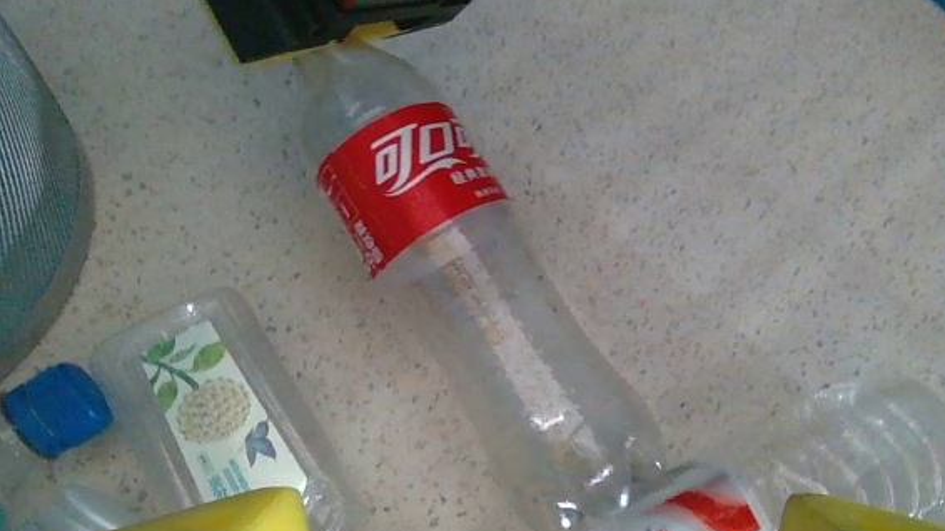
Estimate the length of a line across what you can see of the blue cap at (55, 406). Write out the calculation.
Physical span ≈ 3.0 cm
Edges: (37, 374), (78, 447)
Span in pixels = sqrt((78 - 37)^2 + (447 - 374)^2) = 84 px
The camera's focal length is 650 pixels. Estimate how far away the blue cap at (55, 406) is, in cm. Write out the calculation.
Distance = focal length * physical span / span in pixels = 650 * 3.0 / 84 = 23.2 cm
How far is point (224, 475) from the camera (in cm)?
21.6
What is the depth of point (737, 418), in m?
0.319
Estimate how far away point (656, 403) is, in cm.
31.5
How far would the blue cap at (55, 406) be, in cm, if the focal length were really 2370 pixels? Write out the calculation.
Distance = focal length * physical span / span in pixels = 2370 * 3.0 / 84 = 84.6 cm
